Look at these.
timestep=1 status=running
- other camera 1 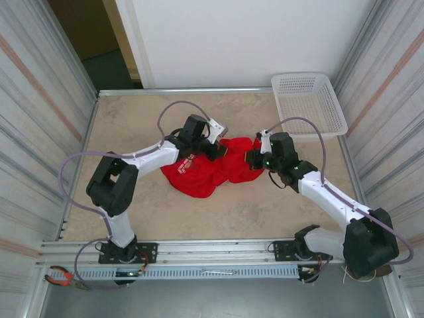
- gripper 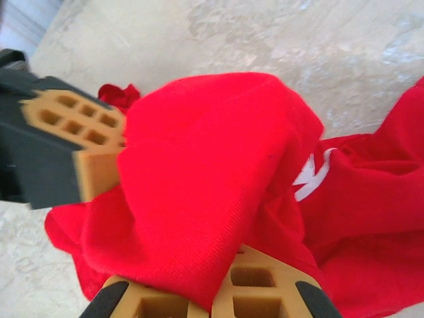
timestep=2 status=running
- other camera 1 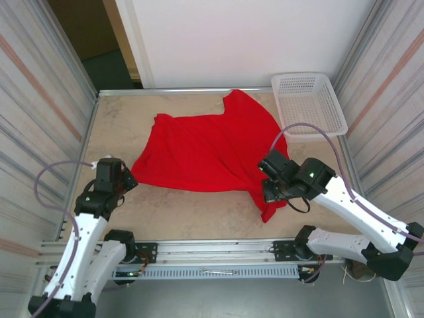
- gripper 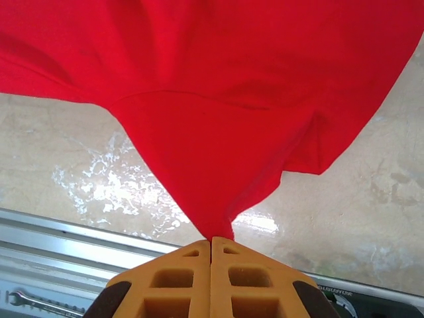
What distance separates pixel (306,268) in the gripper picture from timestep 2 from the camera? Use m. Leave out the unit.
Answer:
0.283
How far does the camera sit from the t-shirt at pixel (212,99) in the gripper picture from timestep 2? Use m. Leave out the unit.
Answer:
0.257
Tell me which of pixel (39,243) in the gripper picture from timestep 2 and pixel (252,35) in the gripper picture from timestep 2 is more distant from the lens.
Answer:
pixel (39,243) in the gripper picture from timestep 2
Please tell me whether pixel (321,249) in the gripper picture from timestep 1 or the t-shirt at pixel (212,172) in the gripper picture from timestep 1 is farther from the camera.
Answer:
pixel (321,249) in the gripper picture from timestep 1
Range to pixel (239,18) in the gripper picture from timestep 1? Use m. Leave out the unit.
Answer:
0.345
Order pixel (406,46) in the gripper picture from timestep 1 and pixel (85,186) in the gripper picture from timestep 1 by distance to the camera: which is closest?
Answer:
pixel (85,186) in the gripper picture from timestep 1
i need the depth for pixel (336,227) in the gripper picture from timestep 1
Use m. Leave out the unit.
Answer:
0.184
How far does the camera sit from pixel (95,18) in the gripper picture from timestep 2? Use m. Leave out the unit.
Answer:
0.249
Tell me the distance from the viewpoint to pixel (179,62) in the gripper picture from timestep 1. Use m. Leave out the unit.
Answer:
0.366
